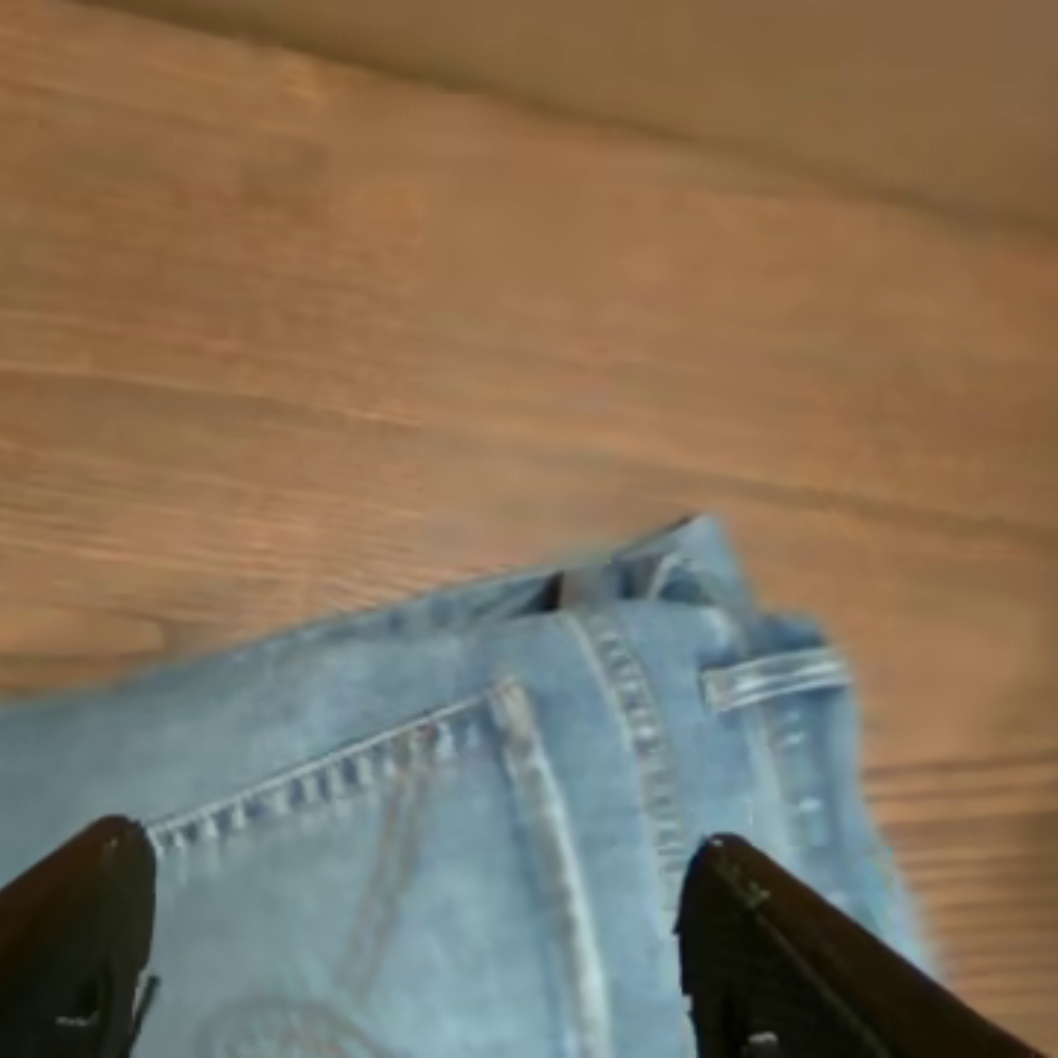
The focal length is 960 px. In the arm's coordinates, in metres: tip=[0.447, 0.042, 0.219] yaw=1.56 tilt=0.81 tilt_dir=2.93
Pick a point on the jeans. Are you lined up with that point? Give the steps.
Jeans: pixel (427, 780)
Spot straight below the gripper: (286, 865)
Offset right in the image ≈ 0.038 m
Offset up in the image ≈ 0.023 m
Image right, in the arm's axes = (cos(yaw), sin(yaw)) = (cos(1.56), sin(1.56)) = (0.011, 1.000)
Image up, in the arm's axes = (-sin(yaw), cos(yaw)) = (-1.000, 0.011)
Move = offset right * image right + offset up * image up = 0.038 * (0.011, 1.000) + 0.023 * (-1.000, 0.011) = (-0.023, 0.038) m
New position = tip + move = (0.447, 0.042) + (-0.023, 0.038) = (0.424, 0.080) m
Distance to move = sqrt((-0.023)^2 + 0.038^2) = 0.044 m
Lined up (within 0.02 m)? 0.044 >= 0.02, so no
